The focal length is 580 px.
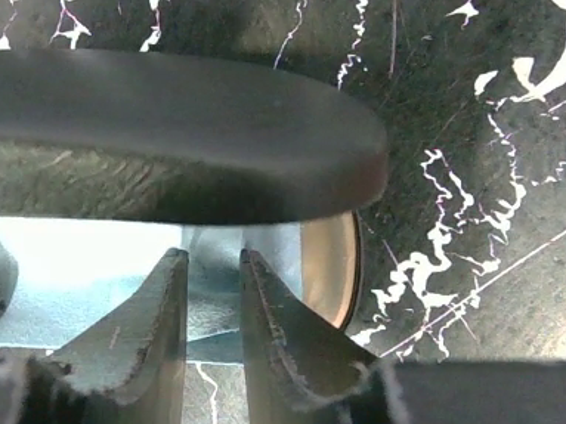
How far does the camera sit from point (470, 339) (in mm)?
150

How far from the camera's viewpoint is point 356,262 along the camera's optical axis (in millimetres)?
150

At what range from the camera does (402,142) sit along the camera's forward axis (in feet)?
0.460

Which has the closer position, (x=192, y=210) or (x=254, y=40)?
(x=192, y=210)

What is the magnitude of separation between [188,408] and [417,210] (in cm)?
8.8

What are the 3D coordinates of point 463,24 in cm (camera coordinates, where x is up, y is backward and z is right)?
(4.2, -13.1, 4.0)

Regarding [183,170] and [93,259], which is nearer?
[183,170]

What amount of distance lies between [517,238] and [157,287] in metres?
0.085

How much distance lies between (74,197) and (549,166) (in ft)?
0.354

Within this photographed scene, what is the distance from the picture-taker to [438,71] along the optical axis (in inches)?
5.31

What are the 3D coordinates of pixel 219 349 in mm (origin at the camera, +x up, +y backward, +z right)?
(-37, -157, -17)

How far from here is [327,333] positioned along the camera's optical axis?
93mm

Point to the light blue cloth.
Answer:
(80, 275)

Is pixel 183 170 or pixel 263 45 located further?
pixel 263 45

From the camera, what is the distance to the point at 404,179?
5.61 inches

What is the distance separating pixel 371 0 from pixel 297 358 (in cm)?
8.8

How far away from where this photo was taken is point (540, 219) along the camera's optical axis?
5.49 inches

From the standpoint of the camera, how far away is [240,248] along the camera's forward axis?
0.486 feet
